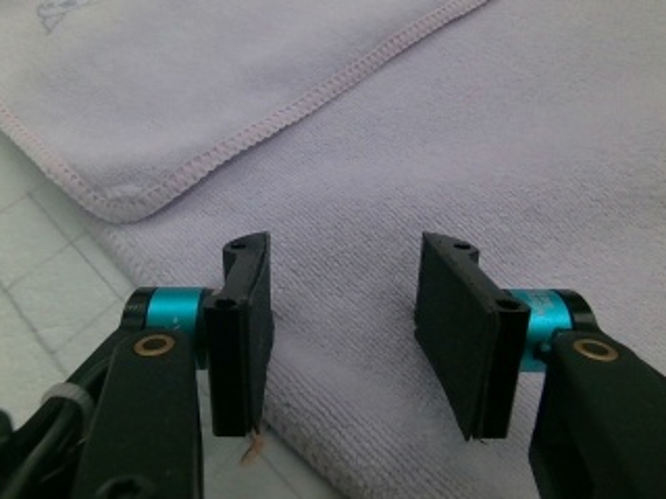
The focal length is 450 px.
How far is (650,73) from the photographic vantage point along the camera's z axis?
164 millimetres

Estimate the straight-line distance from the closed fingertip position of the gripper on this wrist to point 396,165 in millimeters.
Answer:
42

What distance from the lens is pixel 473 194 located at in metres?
0.130

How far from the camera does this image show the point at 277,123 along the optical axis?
14.2cm

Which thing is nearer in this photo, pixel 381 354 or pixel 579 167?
pixel 381 354

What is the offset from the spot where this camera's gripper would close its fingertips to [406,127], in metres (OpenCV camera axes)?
(0.021, -0.046, 0.031)

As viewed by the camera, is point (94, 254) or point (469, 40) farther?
point (469, 40)

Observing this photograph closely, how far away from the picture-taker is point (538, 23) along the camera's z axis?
0.576 ft

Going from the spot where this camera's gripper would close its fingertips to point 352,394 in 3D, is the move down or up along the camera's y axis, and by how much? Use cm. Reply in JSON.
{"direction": "down", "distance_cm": 2.5}

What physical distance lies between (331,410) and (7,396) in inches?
2.90

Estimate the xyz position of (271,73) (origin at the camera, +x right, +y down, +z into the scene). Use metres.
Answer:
(-0.021, -0.060, 0.152)

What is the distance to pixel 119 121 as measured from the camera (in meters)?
0.140

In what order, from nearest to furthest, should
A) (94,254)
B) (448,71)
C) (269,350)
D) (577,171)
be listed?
(269,350)
(94,254)
(577,171)
(448,71)

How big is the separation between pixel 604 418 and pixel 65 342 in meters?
0.108

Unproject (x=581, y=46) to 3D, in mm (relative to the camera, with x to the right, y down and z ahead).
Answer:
(90, -74, 169)

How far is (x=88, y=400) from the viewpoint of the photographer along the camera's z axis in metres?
0.063

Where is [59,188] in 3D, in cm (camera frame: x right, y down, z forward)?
(-8.0, -1.8, 12.6)

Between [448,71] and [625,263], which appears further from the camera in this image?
[448,71]

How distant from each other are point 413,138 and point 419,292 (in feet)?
0.213

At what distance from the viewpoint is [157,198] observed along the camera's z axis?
125mm

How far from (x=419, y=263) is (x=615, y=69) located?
4.73 inches

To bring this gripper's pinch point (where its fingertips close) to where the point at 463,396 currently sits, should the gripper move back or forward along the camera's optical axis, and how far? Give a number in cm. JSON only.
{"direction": "back", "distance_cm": 3.7}

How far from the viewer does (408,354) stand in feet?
0.320

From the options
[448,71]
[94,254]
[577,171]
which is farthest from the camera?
[448,71]

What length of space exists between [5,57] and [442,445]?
0.620ft

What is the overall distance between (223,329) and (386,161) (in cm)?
8.4

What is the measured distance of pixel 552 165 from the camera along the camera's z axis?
139 mm
